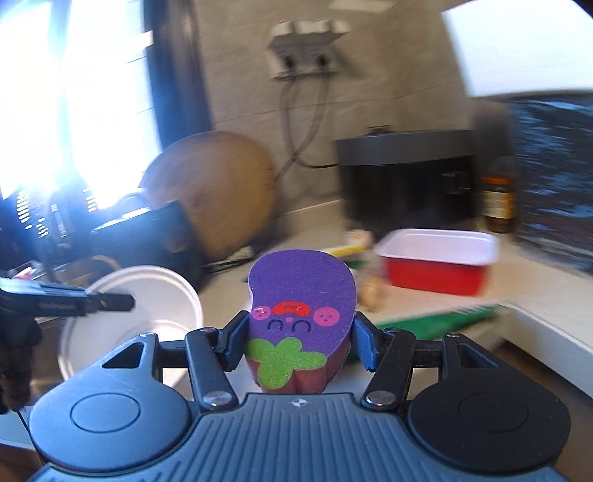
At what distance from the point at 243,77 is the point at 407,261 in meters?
0.64

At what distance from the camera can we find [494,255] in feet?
0.97

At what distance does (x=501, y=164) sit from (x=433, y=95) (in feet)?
0.87

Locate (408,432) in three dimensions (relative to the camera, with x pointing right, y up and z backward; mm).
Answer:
(23, -38, -46)

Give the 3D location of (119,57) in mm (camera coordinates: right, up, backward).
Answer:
(-604, 650, -595)

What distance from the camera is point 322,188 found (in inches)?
30.90

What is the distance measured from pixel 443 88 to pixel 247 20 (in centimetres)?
57.8

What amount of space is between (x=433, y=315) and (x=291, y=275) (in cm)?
21.8

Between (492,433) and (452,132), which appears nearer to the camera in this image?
(492,433)

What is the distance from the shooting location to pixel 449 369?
0.06 m

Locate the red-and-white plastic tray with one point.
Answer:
(435,259)

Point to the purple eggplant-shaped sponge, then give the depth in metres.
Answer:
(298,315), 0.114 metres

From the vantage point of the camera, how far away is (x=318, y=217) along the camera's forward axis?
78.6 centimetres

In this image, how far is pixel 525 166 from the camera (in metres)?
0.32

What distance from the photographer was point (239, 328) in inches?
4.16

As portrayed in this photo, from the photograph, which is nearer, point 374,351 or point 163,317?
point 374,351

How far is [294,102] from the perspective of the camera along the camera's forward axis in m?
0.69

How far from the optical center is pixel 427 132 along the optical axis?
0.41 metres

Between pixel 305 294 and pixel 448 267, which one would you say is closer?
pixel 305 294
